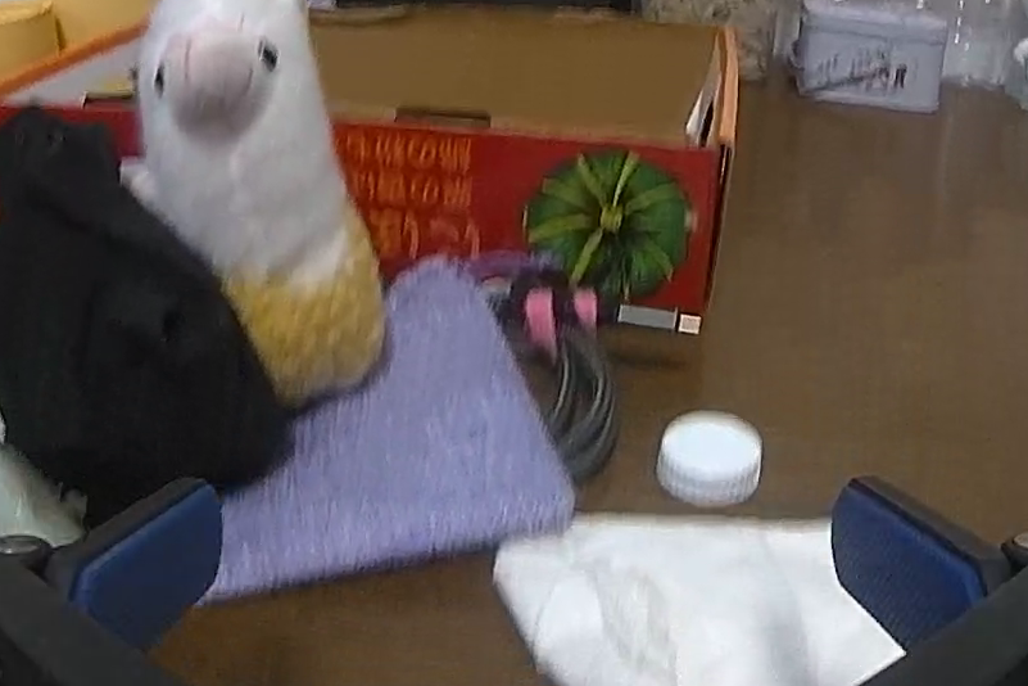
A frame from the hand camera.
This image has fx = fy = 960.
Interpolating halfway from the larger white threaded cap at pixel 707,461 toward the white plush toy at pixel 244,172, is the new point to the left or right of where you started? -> Left.
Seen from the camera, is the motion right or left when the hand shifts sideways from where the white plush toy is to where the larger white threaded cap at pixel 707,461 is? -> Right.
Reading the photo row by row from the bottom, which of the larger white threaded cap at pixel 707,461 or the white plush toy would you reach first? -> The larger white threaded cap.
